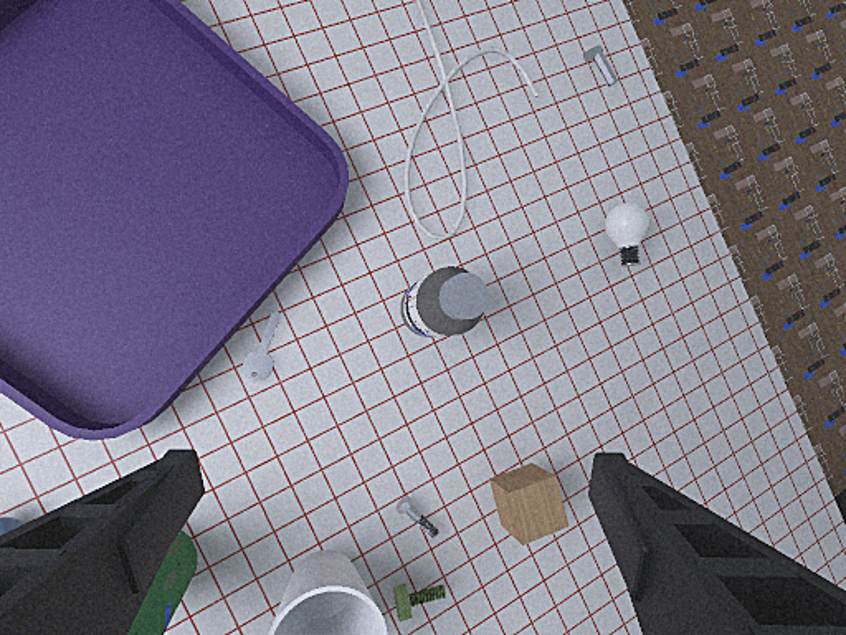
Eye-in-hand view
[request] Is the fingertip distance to the cube shorter than 60 centimetres?
[reply] yes
[request] Please report the distance between the lens and the key near 261,356.
[reply] 36.2 centimetres
[request] Give the horizontal offset in the image from the fingertips to the bottle.
[reply] 1.7 centimetres right
[request] My fingers vs the tray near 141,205: how far apart, left to right?
[reply] 20.8 centimetres left
